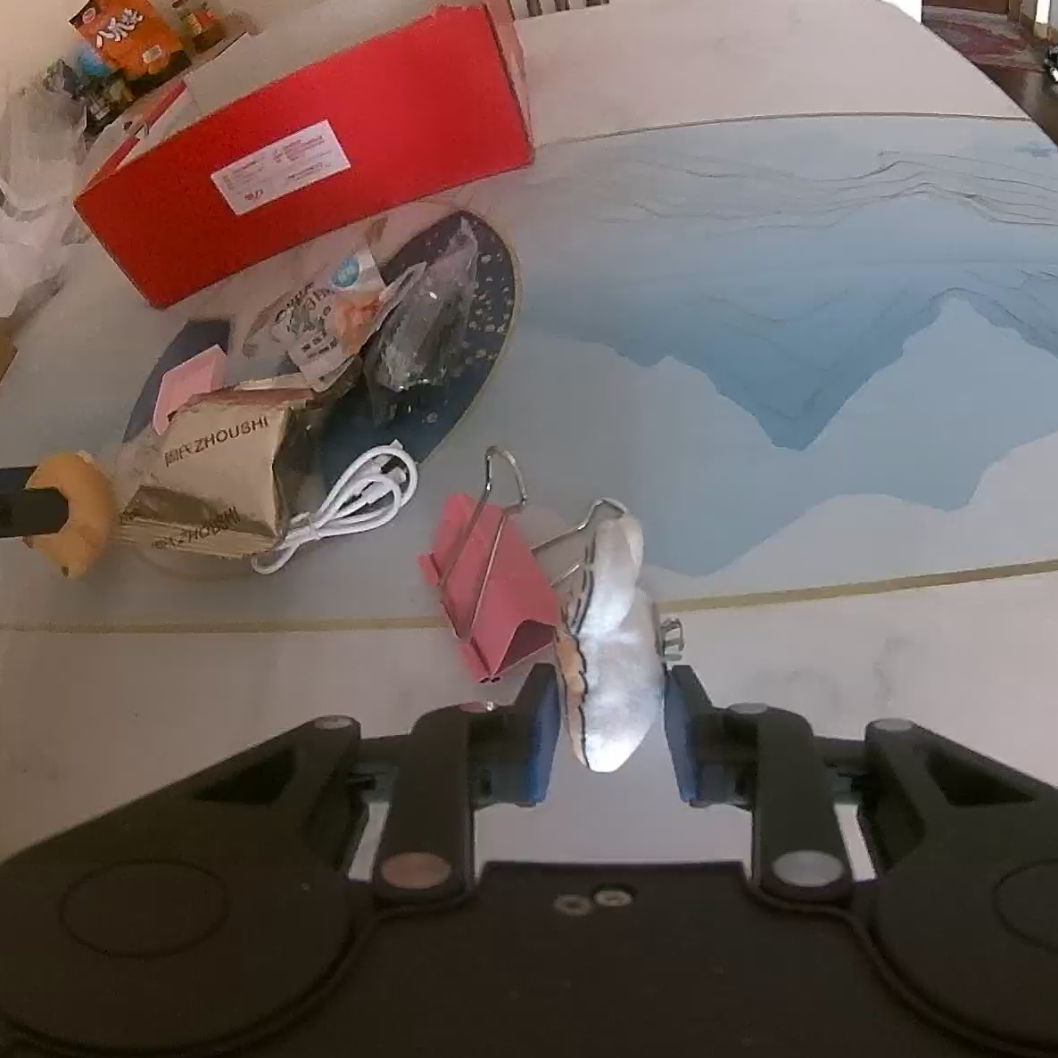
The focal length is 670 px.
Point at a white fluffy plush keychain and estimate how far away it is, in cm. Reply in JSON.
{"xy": [607, 645], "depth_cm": 12.7}
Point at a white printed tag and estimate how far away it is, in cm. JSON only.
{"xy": [304, 158], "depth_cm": 30.2}
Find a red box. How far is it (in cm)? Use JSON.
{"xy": [384, 97], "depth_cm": 28.1}
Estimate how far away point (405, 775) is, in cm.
7.4
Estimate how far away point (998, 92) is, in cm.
32.2
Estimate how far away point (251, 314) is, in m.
0.329
